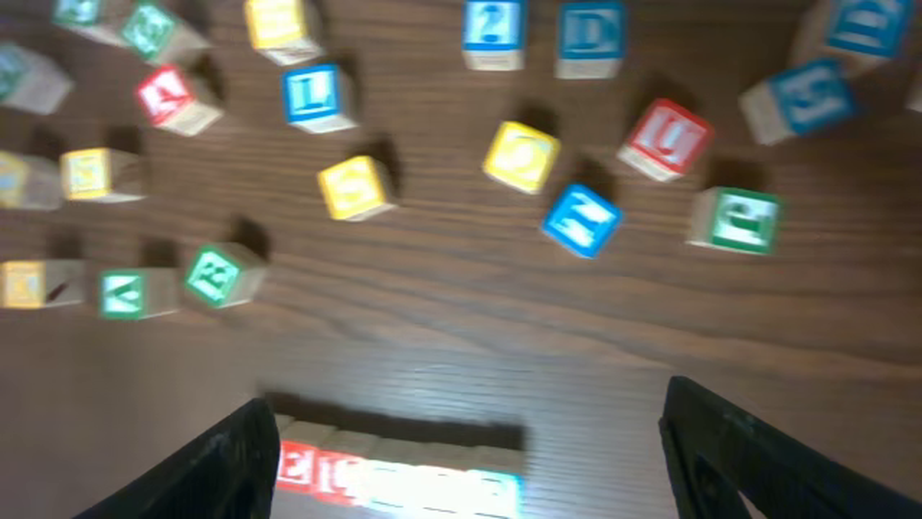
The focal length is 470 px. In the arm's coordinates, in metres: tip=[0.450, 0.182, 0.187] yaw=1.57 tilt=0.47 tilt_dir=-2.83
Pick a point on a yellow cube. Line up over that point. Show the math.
Yellow cube: pixel (523, 152)
Where the gripper would land: (507, 321)
Gap right in the image ≈ 0.010 m
Gap up in the image ≈ 0.095 m
Image right, in the arm's axes = (cos(yaw), sin(yaw)) = (cos(1.57), sin(1.57)) = (0.001, 1.000)
Image up, in the arm's axes = (-sin(yaw), cos(yaw)) = (-1.000, 0.001)
Move = gap right * image right + gap up * image up = 0.010 * (0.001, 1.000) + 0.095 * (-1.000, 0.001) = (-0.095, 0.010) m
New position = tip + move = (0.450, 0.182) + (-0.095, 0.010) = (0.355, 0.192) m
Length of the move = sqrt((-0.095)^2 + 0.010^2) = 0.096 m
Lined up to begin with (within 0.02 m)? 0.096 >= 0.02, so no
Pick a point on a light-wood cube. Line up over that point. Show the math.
Light-wood cube: pixel (104, 173)
Where the gripper would land: (507, 321)
Gap right in the image ≈ -0.253 m
Gap up in the image ≈ 0.090 m
Image right, in the arm's axes = (cos(yaw), sin(yaw)) = (cos(1.57), sin(1.57)) = (0.001, 1.000)
Image up, in the arm's axes = (-sin(yaw), cos(yaw)) = (-1.000, 0.001)
Move = gap right * image right + gap up * image up = -0.253 * (0.001, 1.000) + 0.090 * (-1.000, 0.001) = (-0.090, -0.253) m
New position = tip + move = (0.450, 0.182) + (-0.090, -0.253) = (0.360, -0.071) m
Length of the move = sqrt((-0.090)^2 + (-0.253)^2) = 0.269 m
Lined up to begin with (within 0.02 m)? 0.269 >= 0.02, so no
